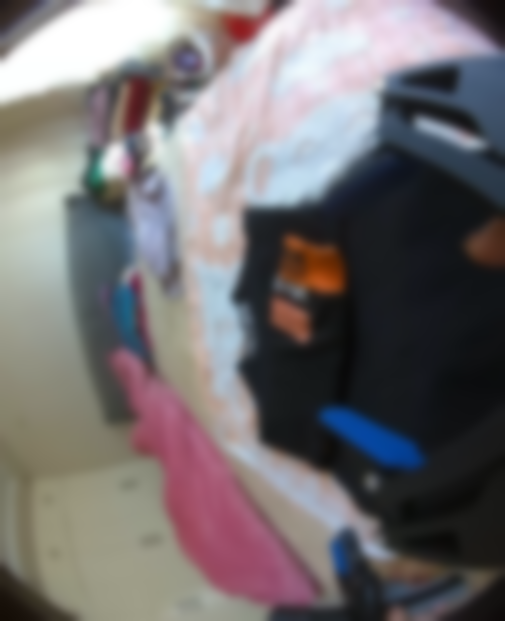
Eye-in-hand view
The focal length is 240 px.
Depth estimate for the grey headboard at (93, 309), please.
166.1 cm
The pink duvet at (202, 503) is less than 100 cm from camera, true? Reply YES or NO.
YES
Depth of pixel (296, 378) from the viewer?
30.5 cm
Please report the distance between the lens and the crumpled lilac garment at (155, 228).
72.7 cm
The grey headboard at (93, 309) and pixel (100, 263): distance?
39.1 cm
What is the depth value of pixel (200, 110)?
43.4 cm
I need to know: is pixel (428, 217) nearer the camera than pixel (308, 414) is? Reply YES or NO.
YES
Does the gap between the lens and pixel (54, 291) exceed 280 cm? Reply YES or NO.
NO
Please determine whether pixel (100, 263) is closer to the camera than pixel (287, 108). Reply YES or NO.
NO
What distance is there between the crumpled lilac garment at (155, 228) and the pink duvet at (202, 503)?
95.3 cm
